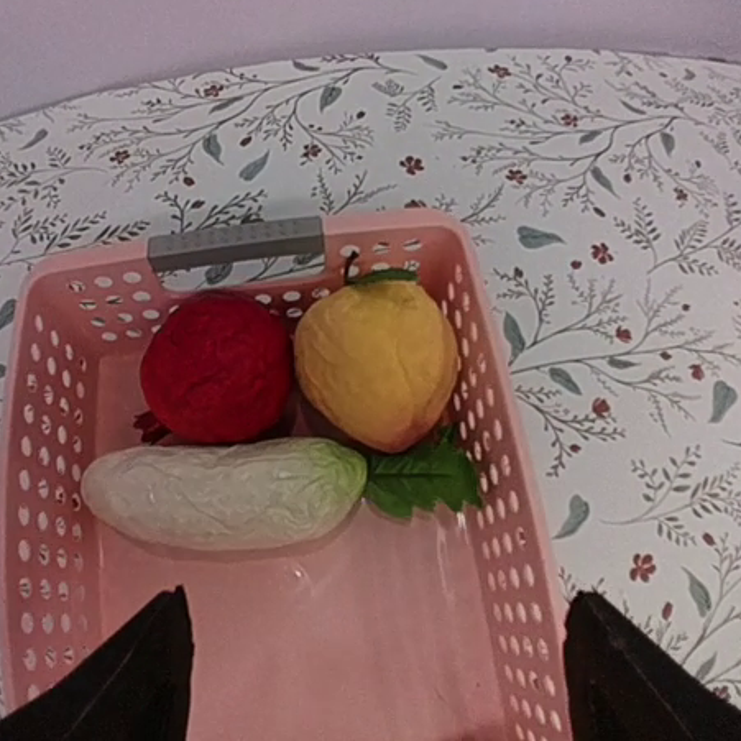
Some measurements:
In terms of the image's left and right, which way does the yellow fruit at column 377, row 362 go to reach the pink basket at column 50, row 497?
Left
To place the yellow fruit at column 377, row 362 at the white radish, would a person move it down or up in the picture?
Down
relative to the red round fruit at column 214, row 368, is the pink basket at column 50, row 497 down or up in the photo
Down
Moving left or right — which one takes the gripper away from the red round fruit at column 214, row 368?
Right
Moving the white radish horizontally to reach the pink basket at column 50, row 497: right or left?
Left
